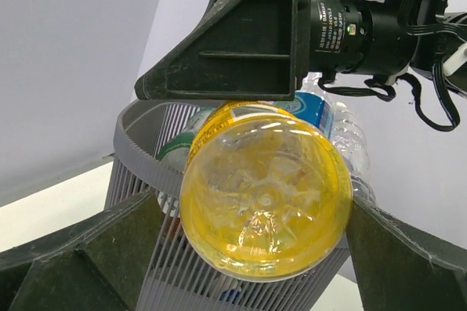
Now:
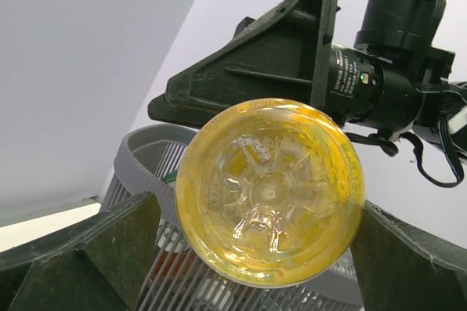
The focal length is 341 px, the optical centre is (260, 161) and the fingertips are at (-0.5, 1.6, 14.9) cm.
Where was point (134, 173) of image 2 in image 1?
[132, 153]
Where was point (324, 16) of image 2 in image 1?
out of view
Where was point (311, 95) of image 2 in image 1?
[290, 69]
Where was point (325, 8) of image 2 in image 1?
out of view
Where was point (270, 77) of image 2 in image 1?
[247, 56]
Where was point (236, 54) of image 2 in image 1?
[208, 36]
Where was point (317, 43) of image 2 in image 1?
[292, 12]
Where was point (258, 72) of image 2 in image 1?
[233, 53]
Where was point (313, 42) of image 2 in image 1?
[288, 9]
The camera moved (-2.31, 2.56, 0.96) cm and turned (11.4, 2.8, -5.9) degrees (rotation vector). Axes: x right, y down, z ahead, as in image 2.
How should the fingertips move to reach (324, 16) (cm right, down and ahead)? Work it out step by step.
Match in image 1: out of view, so can't triangulate
Estimated depth ≈ 19.7 cm
Right of the camera = (x - centre x) * depth / focal length = (324 - 260) * 19.7 / 341 = 3.7 cm
Down from the camera = (y - centre y) * depth / focal length = (16 - 161) * 19.7 / 341 = -8.4 cm
Offset = (right, down, depth) - fingertips = (3.7, -8.4, 19.7) - (-0.5, 1.6, 14.9) = (4.2, -10.0, 4.8) cm
Is that point where the fingertips would close? no
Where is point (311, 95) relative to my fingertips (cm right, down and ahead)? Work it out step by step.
Match in image 1: (290, 69)
Lens distortion: small
Corrected for the turn = (290, 69) rotated by (-11.4, -2.8, 5.9) degrees = (278, 142)
Shift in y = 142 - 95 = 47 px
Pixels from centre = 142 - 161 = -19 px
Depth = (focal length * move down - pixels from centre * move ahead) / shift = (341 * 2.56 - (-19) * 0.96) / 47 = (872.96 - (-18.24)) / 47 = 891.2 / 47 = 19.0 cm
Right of the camera = (x - centre x) * depth / focal length = (311 - 260) * 19.0 / 341 = 2.8 cm
Down from the camera = (y - centre y) * depth / focal length = (95 - 161) * 19.0 / 341 = -3.7 cm
Offset = (right, down, depth) - fingertips = (2.8, -3.7, 19.0) - (-0.5, 1.6, 14.9) = (3.3, -5.3, 4.1) cm
Is that point where the fingertips would close? no
